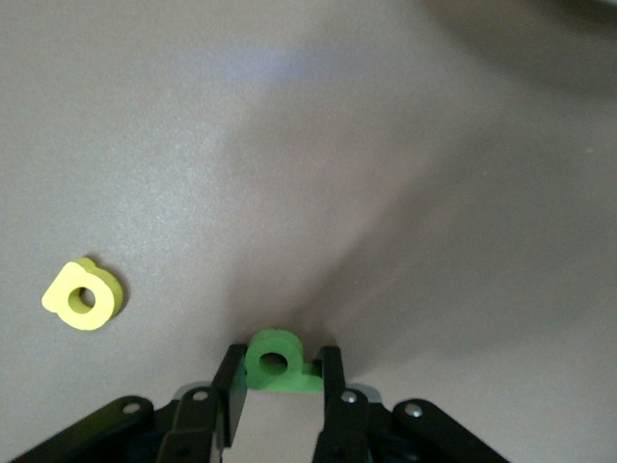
what is distance of the surface at column 444, row 141 to the camera
A rough figure will do. about 138 millimetres
Has the surface at column 374, row 125 got more than 270 millimetres of space between it and the camera? Reply YES or NO. NO
Tell me the distance between the camera and the surface at column 41, row 293. A rough figure will do. about 153 millimetres
how far is it the surface at column 444, row 141 to the surface at column 104, row 172
A rough figure will do. about 129 millimetres
